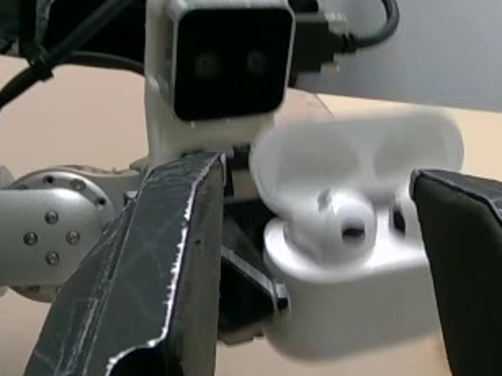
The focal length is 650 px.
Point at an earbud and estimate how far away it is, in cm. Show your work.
Location: (336, 229)
Edge pixels: (290, 225), (375, 225)
Size in the image = 375 - 290 = 85 px
Real size ≈ 2.2 cm
Distance from the camera = focal length * real size / size in the image = 650 * 2.2 / 85 = 16.8 cm
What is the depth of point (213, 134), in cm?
22.0
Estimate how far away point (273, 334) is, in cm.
17.0
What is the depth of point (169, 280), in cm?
6.3
